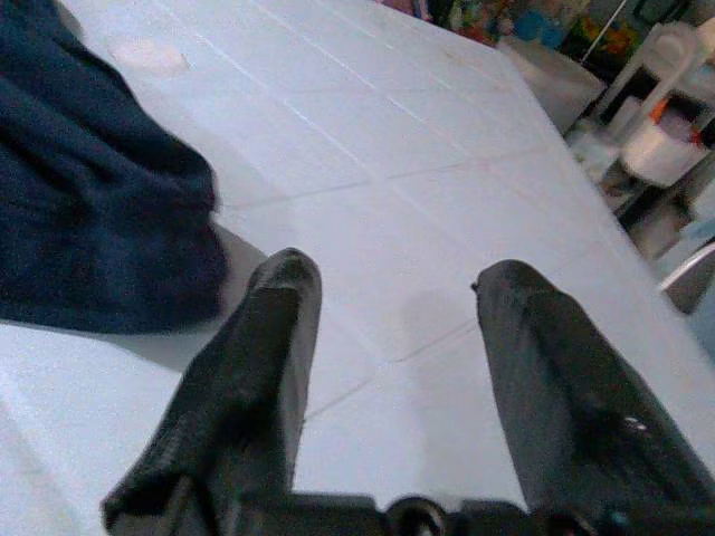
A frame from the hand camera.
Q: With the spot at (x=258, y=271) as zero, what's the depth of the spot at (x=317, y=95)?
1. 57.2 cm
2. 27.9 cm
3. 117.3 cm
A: 2.
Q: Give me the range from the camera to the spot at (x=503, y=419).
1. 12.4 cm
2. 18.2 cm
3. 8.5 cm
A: 3.
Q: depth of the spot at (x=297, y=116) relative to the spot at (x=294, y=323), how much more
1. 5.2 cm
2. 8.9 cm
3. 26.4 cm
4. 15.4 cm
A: 3.
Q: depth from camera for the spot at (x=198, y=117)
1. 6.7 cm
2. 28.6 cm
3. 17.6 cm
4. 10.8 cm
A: 2.
